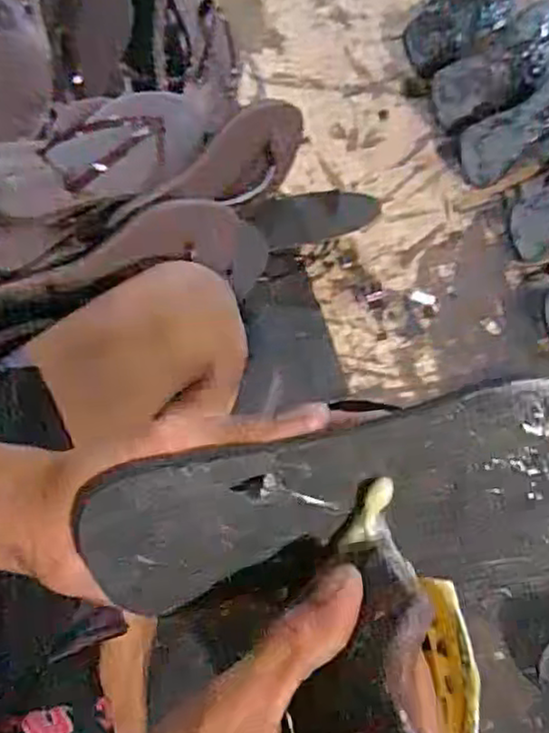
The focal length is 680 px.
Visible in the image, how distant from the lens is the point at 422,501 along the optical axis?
0.27 metres

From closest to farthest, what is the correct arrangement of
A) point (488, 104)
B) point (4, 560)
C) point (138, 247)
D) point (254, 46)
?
point (4, 560) < point (138, 247) < point (488, 104) < point (254, 46)

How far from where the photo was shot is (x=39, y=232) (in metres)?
0.66

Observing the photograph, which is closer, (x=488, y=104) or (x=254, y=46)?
(x=488, y=104)

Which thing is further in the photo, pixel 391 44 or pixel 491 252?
pixel 391 44

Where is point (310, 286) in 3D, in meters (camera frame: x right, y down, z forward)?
(0.042, -0.080, 0.772)

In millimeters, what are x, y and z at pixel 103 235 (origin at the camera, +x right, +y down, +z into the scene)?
(-148, -108, 666)

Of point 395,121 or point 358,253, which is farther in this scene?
point 395,121

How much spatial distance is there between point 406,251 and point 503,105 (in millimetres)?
223

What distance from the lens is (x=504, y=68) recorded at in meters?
0.90

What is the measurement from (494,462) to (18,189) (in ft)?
1.73

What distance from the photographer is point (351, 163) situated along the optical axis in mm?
866

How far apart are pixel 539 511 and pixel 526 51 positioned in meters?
0.80

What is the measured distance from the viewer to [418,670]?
0.22 metres

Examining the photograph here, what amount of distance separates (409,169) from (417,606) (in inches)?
28.12

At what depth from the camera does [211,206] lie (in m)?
0.69

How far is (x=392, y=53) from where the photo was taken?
945 millimetres

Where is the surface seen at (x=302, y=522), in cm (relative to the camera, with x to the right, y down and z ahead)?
(1.1, 6.4, 26.9)

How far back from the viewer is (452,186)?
33.18 inches

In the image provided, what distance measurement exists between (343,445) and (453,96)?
0.73 meters

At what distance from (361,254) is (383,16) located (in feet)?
1.20

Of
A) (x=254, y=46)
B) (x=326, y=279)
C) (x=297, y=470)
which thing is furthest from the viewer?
(x=254, y=46)

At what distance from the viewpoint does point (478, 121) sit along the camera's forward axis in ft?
2.82
